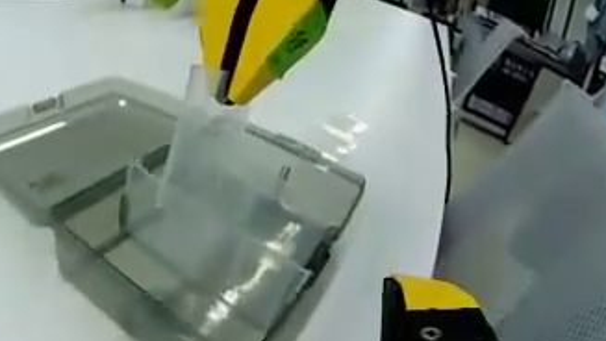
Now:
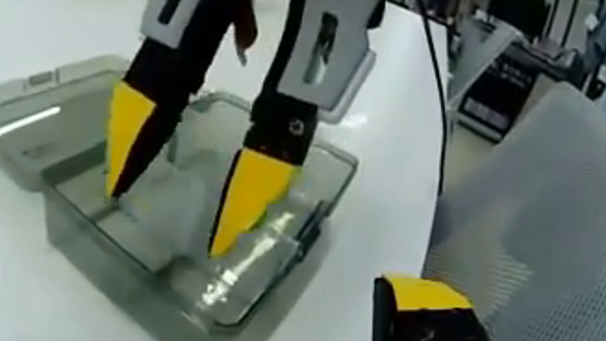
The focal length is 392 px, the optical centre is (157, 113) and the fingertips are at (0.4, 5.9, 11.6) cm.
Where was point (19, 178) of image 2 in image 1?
[29, 214]
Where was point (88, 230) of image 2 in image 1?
[96, 263]
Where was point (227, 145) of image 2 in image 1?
[236, 170]
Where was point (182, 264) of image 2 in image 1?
[190, 290]
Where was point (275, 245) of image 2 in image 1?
[284, 269]
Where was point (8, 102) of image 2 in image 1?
[13, 131]
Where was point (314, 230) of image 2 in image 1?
[323, 256]
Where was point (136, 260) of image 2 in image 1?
[144, 289]
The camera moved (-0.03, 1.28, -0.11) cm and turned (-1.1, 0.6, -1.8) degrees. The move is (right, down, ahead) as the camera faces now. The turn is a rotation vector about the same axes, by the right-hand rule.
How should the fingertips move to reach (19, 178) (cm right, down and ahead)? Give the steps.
In image 1: (29, 214)
Lens distortion: too large to triangulate
Estimated depth ≈ 19.3 cm
Right of the camera ≈ -7.2 cm
Down from the camera ≈ 3.4 cm
From the fingertips = (right, down, depth) − fingertips = (-7.2, 3.4, 19.3) − (0.4, 5.9, 11.6) = (-7.6, -2.5, 7.7) cm
Would the fingertips close on that exact spot? no
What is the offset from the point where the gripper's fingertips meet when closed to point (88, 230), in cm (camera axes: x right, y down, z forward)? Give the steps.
In image 1: (96, 263)
Lens distortion: too large to triangulate
Estimated depth ≈ 15.9 cm
Right of the camera ≈ -3.0 cm
Down from the camera ≈ 5.0 cm
From the fingertips = (right, down, depth) − fingertips = (-3.0, 5.0, 15.9) − (0.4, 5.9, 11.6) = (-3.4, -0.9, 4.3) cm
Would the fingertips close on that exact spot? no
